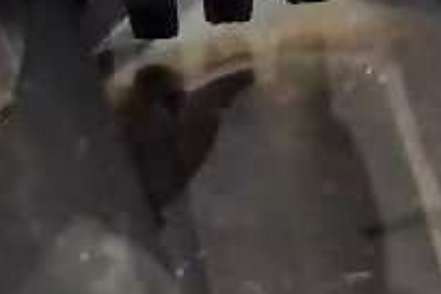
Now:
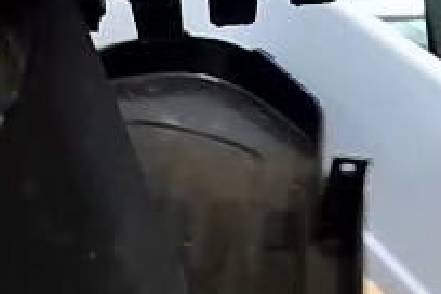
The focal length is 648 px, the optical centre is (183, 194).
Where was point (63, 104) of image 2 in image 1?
on the gripper
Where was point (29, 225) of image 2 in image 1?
on the gripper
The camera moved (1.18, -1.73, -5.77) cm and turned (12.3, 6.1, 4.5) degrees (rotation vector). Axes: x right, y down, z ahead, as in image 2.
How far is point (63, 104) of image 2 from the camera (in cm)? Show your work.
In image 1: it moves with the camera, so can't triangulate
Depth ≈ 6.0 cm
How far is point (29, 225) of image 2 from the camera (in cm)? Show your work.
In image 1: it moves with the camera, so can't triangulate
Depth ≈ 6.0 cm
